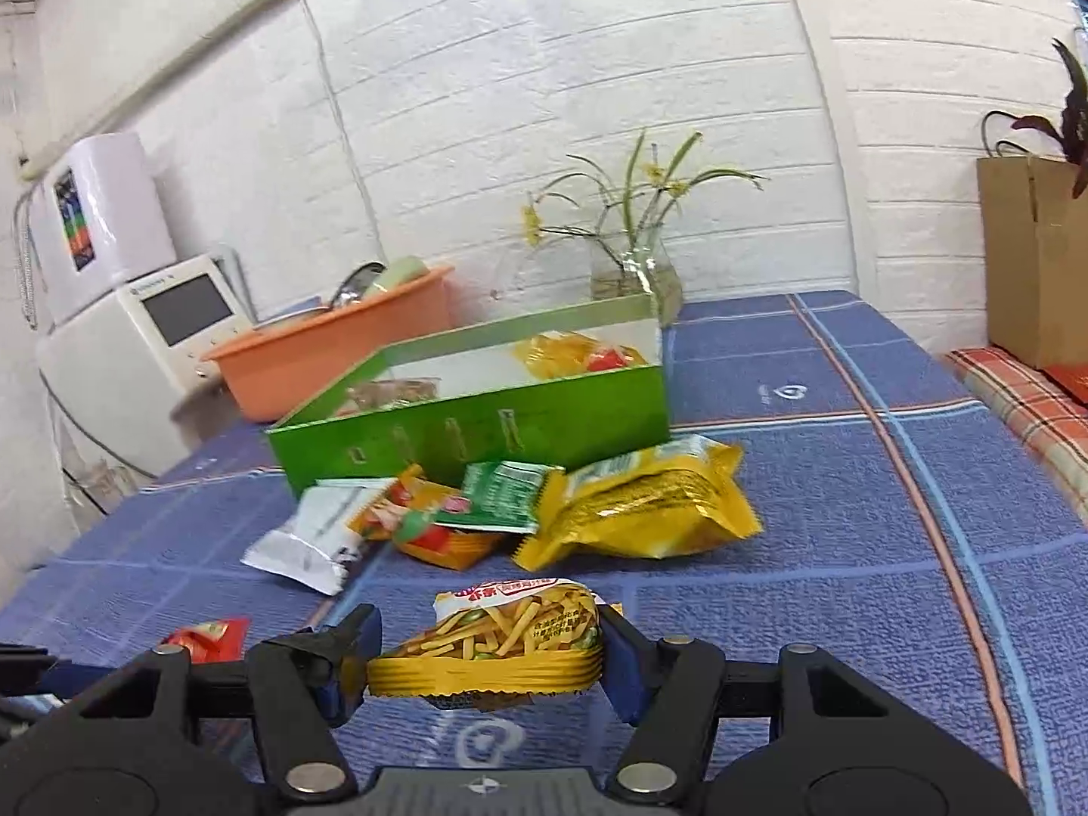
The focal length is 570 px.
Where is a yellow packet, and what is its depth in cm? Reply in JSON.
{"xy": [661, 501], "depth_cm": 23.9}
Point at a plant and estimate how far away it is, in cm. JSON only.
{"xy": [661, 187], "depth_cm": 52.2}
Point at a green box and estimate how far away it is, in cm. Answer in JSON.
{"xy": [493, 408], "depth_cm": 33.0}
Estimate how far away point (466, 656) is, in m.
0.119
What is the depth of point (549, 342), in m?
0.404
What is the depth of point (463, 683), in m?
0.111
